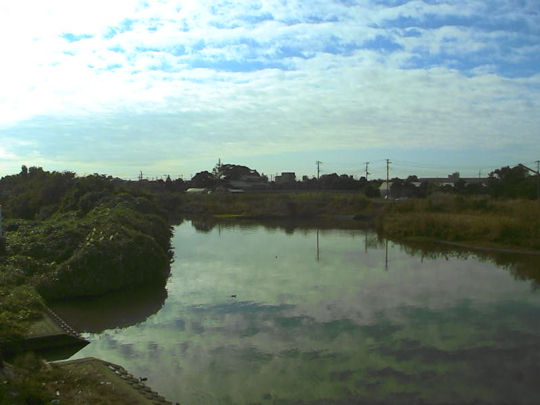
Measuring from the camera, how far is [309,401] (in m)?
10.2

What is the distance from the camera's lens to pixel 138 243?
75.1 ft

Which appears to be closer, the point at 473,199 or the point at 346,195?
the point at 473,199

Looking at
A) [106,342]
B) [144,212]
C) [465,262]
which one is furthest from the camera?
[144,212]

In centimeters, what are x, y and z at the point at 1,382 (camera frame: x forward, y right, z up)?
(709, -342, -229)

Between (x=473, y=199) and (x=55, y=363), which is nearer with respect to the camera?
(x=55, y=363)

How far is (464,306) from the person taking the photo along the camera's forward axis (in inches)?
699

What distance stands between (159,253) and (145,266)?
1.82m

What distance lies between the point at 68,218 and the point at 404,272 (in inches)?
763

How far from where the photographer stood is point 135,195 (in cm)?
4321

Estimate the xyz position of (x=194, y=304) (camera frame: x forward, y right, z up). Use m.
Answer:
(18.51, -2.54, -3.46)

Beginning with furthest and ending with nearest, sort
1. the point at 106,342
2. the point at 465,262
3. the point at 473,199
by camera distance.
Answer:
the point at 473,199, the point at 465,262, the point at 106,342

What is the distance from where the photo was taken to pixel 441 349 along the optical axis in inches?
520

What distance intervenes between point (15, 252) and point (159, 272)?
5.57 meters

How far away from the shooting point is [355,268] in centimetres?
2586

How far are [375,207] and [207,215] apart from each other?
2192cm

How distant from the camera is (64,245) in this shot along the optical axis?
877 inches

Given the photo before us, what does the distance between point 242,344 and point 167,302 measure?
19.5 ft

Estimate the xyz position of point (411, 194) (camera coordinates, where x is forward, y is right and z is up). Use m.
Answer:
(75.11, 19.75, 1.13)

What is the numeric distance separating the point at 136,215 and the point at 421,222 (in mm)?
20938

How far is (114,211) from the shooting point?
93.4 feet

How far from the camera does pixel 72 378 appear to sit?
1020 cm
